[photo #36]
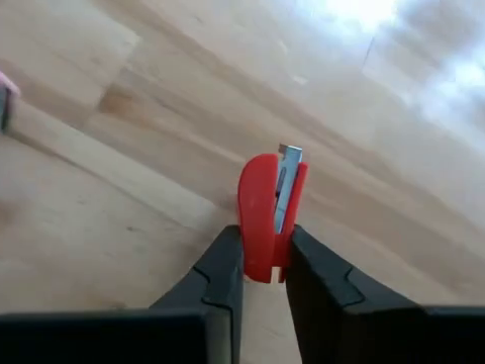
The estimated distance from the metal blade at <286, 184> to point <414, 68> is 0.111 metres.
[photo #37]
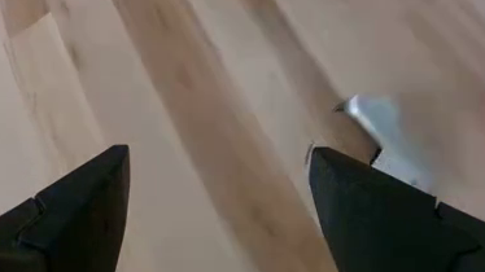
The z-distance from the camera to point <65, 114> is 0.262 metres.
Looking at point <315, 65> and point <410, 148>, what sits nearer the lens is point <410, 148>.
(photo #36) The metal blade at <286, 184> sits 0.102 metres from the camera.
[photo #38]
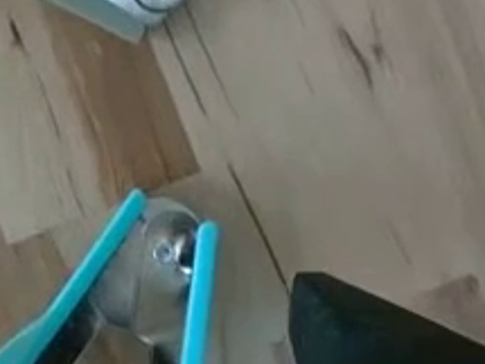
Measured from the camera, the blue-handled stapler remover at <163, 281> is 0.142 metres away.
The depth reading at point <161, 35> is 0.152 metres.
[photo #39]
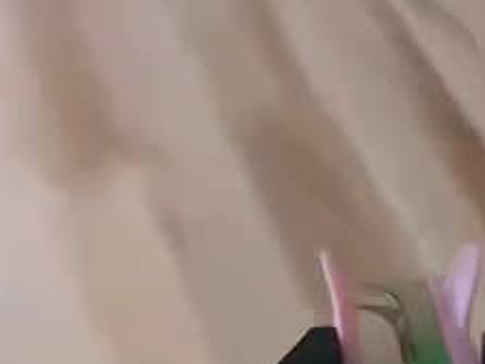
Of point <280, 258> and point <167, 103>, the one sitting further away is point <167, 103>.
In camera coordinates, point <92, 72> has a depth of 0.360 metres.
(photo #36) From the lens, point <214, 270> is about 0.074 metres away.
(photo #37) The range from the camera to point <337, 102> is 0.230 metres.
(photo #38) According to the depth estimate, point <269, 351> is 0.162 metres from the camera.
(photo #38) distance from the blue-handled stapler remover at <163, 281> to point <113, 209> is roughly 0.021 metres
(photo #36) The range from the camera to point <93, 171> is 0.108 metres.
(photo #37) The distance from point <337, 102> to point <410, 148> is 0.044 metres.
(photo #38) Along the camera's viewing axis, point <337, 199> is 0.160 metres out.
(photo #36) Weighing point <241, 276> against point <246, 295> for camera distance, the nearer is point <241, 276>.
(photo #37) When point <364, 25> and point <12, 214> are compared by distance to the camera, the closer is point <12, 214>.
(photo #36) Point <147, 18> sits 0.125 metres from the camera.
